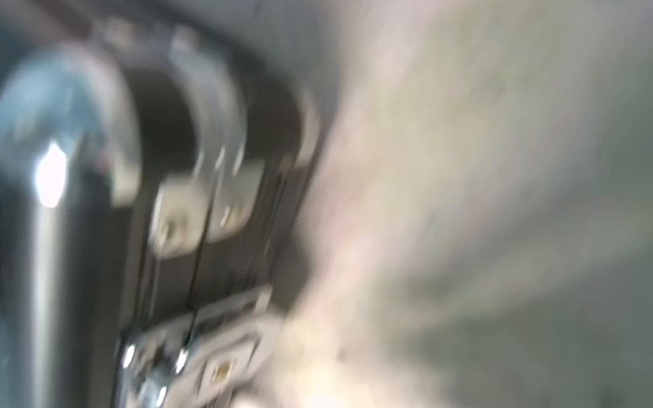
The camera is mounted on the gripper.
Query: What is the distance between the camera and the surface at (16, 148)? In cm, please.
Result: 6.1 cm
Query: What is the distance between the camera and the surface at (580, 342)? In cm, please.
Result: 8.9 cm
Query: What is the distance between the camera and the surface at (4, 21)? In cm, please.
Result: 7.3 cm
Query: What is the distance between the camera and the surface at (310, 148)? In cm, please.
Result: 10.1 cm
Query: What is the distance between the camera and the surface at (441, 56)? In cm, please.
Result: 9.5 cm
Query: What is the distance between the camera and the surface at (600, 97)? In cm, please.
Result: 8.3 cm
